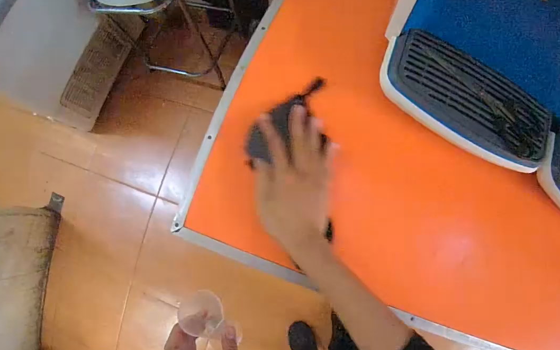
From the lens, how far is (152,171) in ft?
4.22

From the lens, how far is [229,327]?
360 mm

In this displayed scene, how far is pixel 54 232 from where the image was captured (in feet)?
4.10

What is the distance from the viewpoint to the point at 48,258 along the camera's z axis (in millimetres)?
1203

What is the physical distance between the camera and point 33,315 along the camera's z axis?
1099 millimetres

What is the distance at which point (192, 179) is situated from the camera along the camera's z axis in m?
0.44

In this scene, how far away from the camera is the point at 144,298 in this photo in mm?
1209

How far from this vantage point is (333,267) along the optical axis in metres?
0.36

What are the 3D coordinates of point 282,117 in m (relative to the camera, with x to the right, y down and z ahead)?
(0.002, -0.077, 0.428)

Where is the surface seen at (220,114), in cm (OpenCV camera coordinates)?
(-8.2, -8.7, 44.6)

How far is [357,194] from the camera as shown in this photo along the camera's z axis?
41.2 cm
